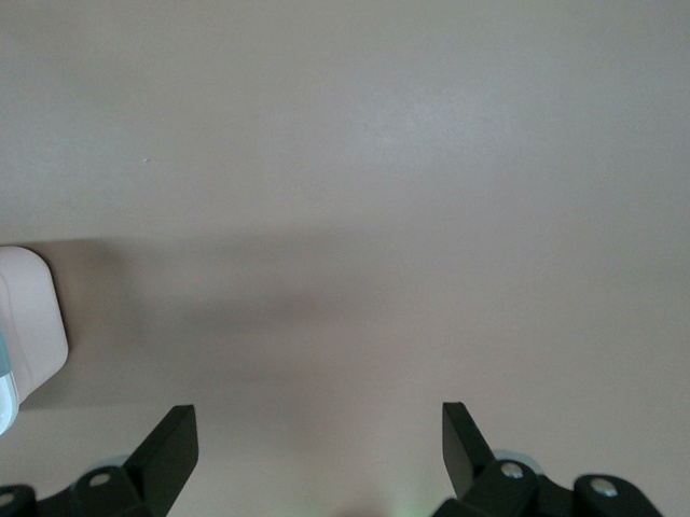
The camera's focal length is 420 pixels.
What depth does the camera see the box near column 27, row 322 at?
Depth: 0.520 meters.

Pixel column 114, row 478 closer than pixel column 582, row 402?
Yes

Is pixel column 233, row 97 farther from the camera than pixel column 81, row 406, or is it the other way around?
Farther: pixel column 81, row 406

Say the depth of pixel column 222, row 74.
Roughly 0.533 meters.

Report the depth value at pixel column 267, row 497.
I'd estimate 0.663 meters.

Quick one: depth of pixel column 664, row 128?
Around 0.527 meters.

